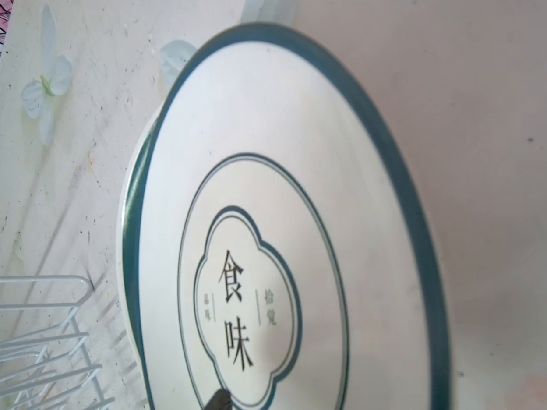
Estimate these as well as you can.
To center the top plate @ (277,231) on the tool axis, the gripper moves 9 mm left and 36 mm up.
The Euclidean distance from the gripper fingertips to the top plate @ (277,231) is 58 mm.
